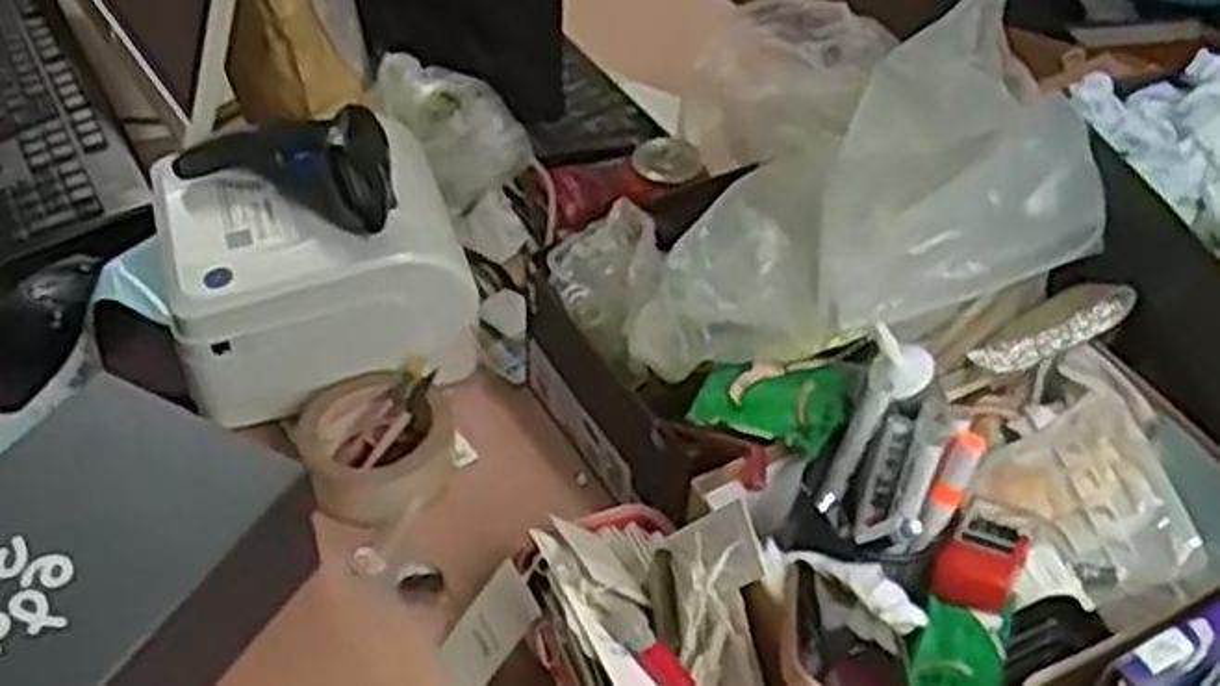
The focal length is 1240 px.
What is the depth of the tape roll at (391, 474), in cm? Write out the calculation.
Edges: (290, 436), (454, 436)
True span ≈ 10.7 cm
Span in the image = 454 - 290 = 164 px
Distance = focal length · true span / span in the image = 1240 · 10.7 / 164 = 80.9 cm
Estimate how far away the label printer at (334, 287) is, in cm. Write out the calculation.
Edges: (168, 307), (449, 214)
True span ≈ 20.5 cm
Span in the image = √((449 - 168)² + (307 - 214)²) = 296 px
Distance = focal length · true span / span in the image = 1240 · 20.5 / 296 = 85.9 cm
